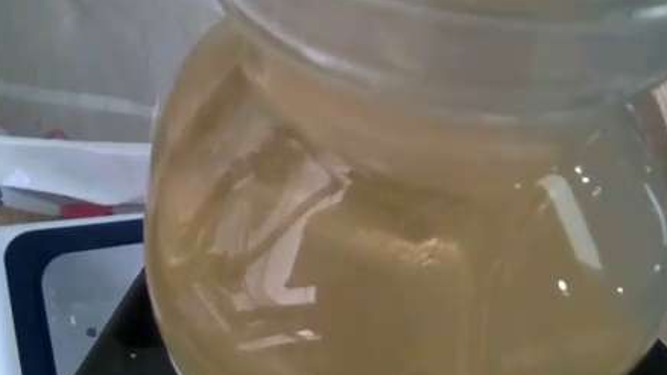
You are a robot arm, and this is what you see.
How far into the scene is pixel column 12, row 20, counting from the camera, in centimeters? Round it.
25 centimeters
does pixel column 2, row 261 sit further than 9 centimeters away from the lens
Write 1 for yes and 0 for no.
1
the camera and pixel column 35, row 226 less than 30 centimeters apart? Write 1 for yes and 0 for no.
1
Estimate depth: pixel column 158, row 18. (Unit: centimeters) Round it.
31 centimeters
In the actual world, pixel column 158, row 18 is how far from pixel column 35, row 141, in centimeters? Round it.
16 centimeters
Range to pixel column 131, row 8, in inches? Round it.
12 inches
